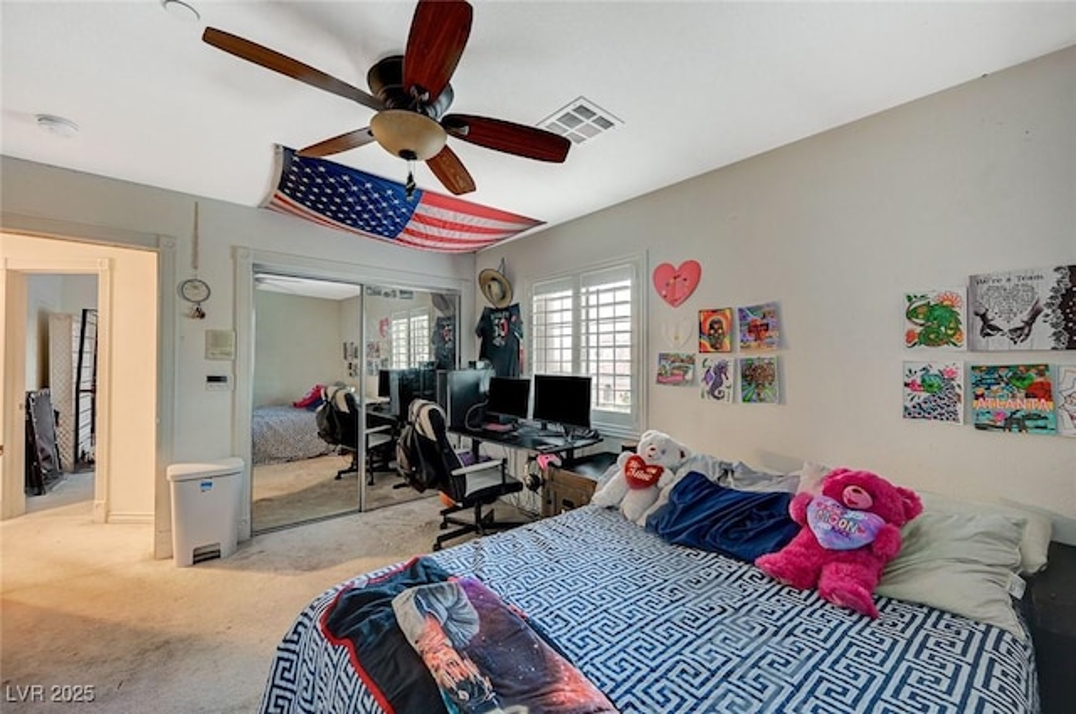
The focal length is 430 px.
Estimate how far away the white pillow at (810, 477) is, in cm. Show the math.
Edges: (814, 463), (796, 494)
Real size ≈ 15.5 cm
Size in pixels = √((814 − 796)² + (494 − 463)²) = 36 px
Depth = focal length × real size / size in pixels = 430 × 15.5 / 36 = 185.1 cm
